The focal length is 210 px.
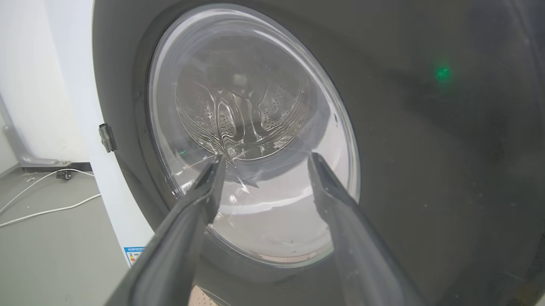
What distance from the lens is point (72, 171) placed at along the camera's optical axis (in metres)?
0.98

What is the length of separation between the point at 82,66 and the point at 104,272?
0.59 metres

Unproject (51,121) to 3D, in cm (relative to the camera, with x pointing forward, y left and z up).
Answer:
(87.0, 95.1, 11.5)

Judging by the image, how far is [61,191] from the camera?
87.4 centimetres

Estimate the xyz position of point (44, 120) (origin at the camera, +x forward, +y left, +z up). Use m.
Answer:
(0.864, 0.977, 0.118)

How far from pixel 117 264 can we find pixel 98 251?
0.10 metres

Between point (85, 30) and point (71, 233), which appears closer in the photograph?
point (85, 30)

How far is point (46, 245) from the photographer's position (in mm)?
644

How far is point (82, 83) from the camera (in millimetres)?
327

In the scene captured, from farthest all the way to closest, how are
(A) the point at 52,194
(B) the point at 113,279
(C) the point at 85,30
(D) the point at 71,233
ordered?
(A) the point at 52,194 > (D) the point at 71,233 > (B) the point at 113,279 > (C) the point at 85,30

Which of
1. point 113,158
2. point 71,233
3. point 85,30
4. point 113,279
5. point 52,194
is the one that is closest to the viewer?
point 85,30

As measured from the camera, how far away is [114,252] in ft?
2.11

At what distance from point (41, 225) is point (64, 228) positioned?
0.10 metres

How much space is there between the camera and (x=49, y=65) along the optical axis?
30.19 inches

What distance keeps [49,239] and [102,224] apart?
6.22 inches

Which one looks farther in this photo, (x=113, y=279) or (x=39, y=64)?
(x=39, y=64)

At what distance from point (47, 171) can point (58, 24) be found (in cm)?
105.4

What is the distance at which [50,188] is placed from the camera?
88.4cm

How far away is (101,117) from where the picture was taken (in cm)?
35.1

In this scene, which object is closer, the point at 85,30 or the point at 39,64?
the point at 85,30

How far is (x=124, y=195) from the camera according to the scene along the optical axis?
43.4 centimetres

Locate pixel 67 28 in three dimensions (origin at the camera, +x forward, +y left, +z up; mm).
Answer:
(291, 297, 176)

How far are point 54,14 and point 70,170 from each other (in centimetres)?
99.2
